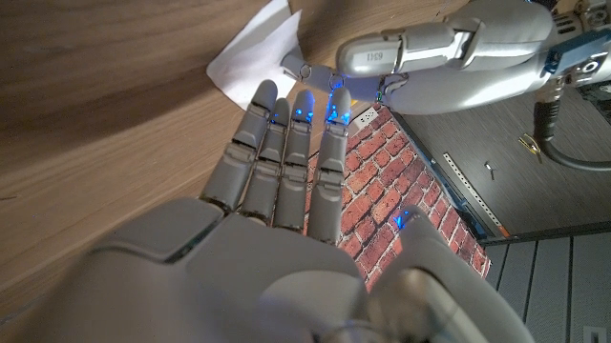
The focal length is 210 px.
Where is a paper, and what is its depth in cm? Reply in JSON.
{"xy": [244, 65], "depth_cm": 16.5}
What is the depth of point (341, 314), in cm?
5.8
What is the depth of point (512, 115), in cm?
144.2
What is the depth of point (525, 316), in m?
1.314
